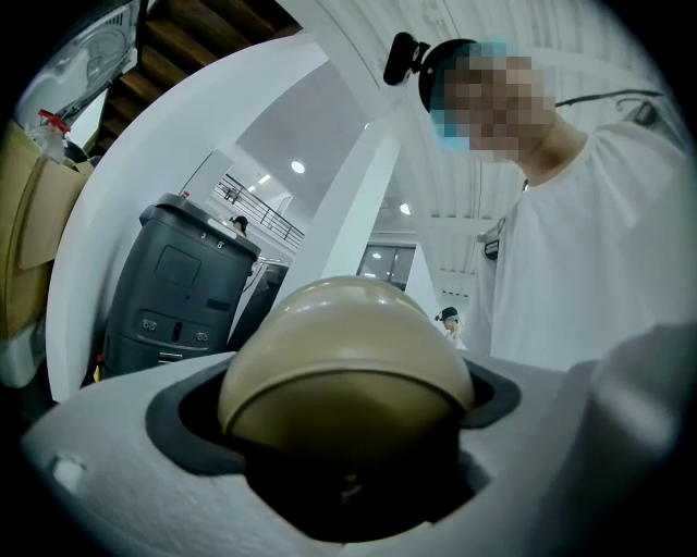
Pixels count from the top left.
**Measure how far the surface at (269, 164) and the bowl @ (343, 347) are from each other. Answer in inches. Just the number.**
229.8

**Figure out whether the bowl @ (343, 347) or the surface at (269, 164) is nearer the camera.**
bowl @ (343, 347)

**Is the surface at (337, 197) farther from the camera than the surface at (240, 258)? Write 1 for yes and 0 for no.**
1

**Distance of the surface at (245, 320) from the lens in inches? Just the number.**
39.6

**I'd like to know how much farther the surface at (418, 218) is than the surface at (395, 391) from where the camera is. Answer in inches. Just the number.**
82.7

